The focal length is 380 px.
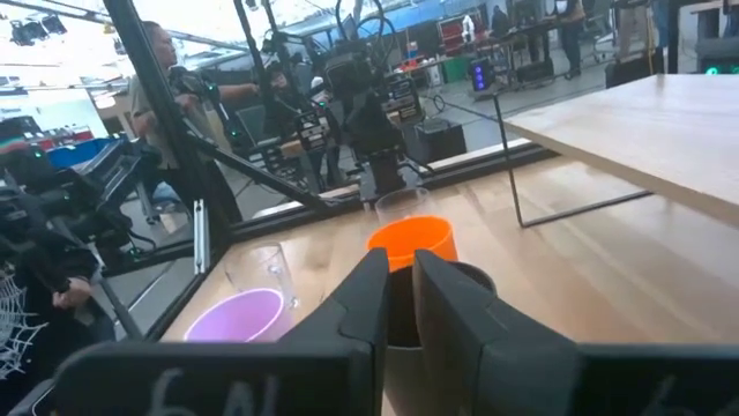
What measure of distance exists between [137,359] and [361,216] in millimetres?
684

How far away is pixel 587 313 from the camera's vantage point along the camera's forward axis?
328 millimetres

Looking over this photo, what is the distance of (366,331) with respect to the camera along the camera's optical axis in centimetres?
6.2

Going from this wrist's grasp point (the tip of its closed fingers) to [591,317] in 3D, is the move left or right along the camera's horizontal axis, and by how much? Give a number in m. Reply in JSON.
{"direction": "right", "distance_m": 0.182}

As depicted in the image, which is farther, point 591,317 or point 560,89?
point 560,89

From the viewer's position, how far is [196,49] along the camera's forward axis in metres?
3.363

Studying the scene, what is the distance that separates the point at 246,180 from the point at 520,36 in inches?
154.14

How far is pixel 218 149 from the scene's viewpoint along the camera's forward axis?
2.378 ft

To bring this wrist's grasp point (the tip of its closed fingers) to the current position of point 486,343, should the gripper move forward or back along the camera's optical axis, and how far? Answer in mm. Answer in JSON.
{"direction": "back", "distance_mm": 51}

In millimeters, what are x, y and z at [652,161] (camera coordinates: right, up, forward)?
(174, 29, 228)

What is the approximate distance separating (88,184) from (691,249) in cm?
97.0

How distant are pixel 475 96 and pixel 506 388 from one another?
4.054 meters

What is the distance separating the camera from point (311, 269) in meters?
0.571

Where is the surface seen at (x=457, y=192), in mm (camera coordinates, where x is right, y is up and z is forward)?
(163, 28, 691)

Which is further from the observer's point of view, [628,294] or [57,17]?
[57,17]

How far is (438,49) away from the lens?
384.4 cm

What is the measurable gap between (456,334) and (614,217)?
483mm

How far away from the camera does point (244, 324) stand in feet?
1.160

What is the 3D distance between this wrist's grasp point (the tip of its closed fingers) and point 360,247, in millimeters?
484

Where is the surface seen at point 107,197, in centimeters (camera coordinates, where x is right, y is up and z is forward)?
(-55.6, 2.3, 78.7)

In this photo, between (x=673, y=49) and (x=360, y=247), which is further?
(x=673, y=49)

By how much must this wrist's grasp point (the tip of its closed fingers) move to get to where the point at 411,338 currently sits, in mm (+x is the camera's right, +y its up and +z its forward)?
(16, -64, 127)

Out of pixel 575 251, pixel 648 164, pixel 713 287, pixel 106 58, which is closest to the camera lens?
pixel 648 164

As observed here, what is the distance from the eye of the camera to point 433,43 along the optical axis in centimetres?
382.4

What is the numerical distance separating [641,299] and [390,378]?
267mm

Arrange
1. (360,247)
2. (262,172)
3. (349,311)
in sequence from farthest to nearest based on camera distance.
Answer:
(262,172) > (360,247) > (349,311)

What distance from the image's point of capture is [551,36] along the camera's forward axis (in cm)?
377.7
